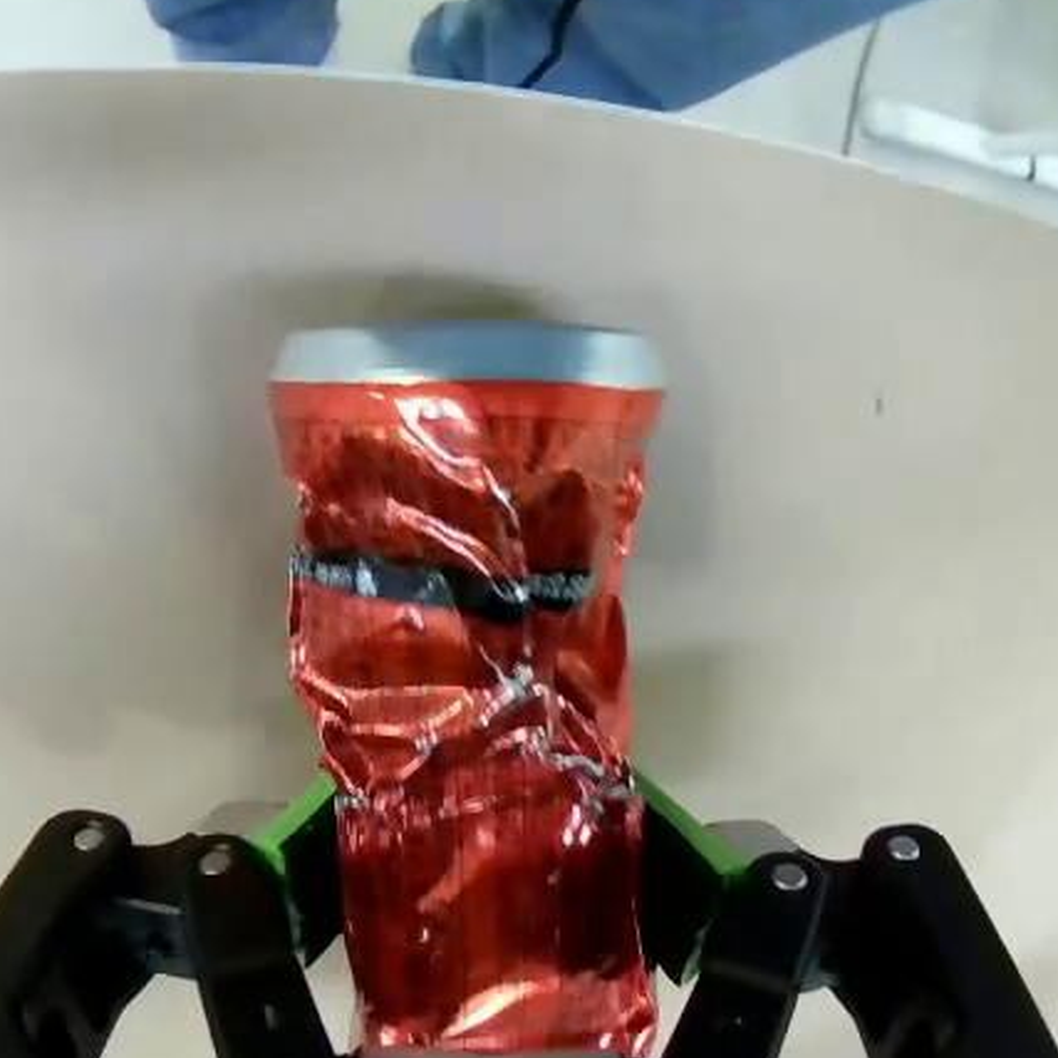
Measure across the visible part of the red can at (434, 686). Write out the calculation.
Physical span ≈ 4.2 cm
Edge pixels: (294, 685), (624, 689)
Span in pixels = √((624 − 294)² + (689 − 685)²) = 330 px
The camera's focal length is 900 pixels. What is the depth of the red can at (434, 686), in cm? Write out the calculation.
Depth = focal length × physical span ÷ span in pixels = 900 × 4.2 ÷ 330 = 11.5 cm
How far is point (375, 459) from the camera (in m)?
0.108
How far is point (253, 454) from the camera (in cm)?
16.2
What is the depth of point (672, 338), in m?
0.147
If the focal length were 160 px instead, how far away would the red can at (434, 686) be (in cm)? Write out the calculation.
Depth = focal length × physical span ÷ span in pixels = 160 × 4.2 ÷ 330 = 2.0 cm
